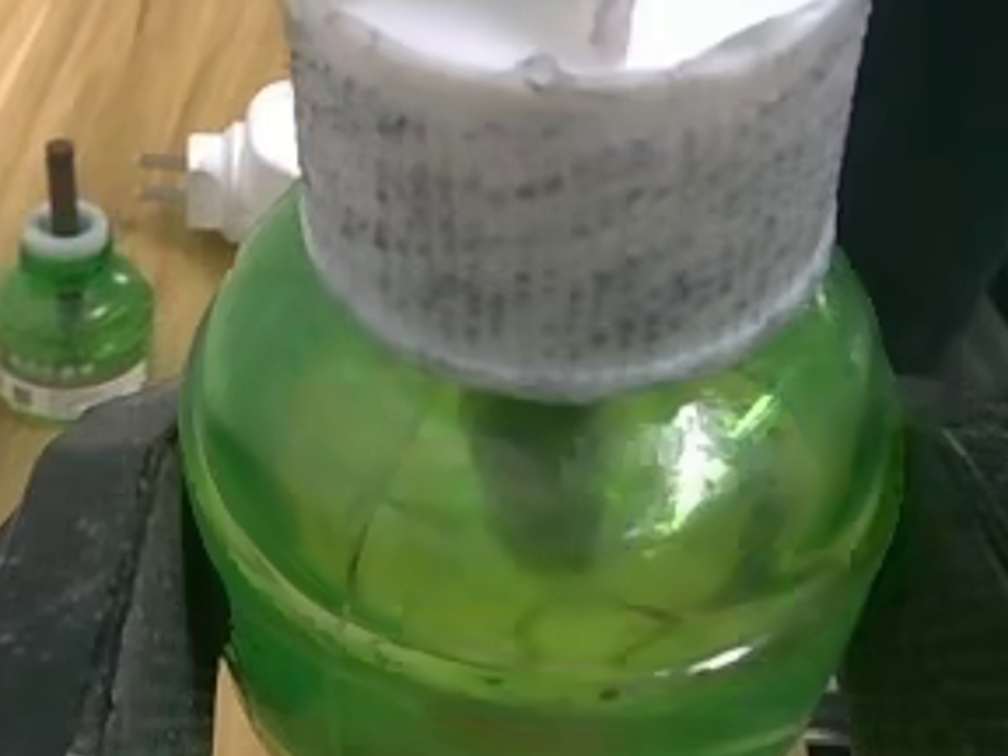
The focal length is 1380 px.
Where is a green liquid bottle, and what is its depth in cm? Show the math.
Pixel: (537, 631)
Edges: (197, 514), (861, 591)
Apparent size = √((861 − 197)² + (591 − 514)²) = 668 px
True size ≈ 3.6 cm
Depth = focal length × true size ÷ apparent size = 1380 × 3.6 ÷ 668 = 7.4 cm
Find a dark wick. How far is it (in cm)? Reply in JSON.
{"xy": [64, 201], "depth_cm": 32.9}
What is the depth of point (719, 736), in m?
0.075
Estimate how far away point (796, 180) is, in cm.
6.2
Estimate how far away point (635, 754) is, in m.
0.073
